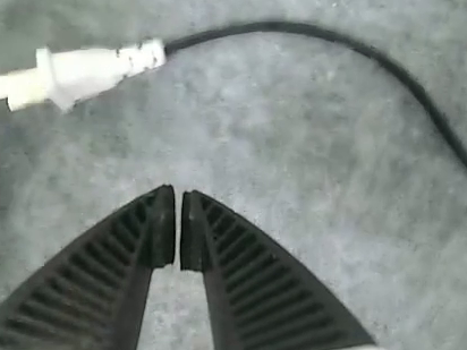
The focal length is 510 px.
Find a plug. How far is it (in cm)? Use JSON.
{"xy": [67, 78], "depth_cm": 15.6}
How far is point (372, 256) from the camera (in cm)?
17.9
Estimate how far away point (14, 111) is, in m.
0.18
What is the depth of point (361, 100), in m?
0.17
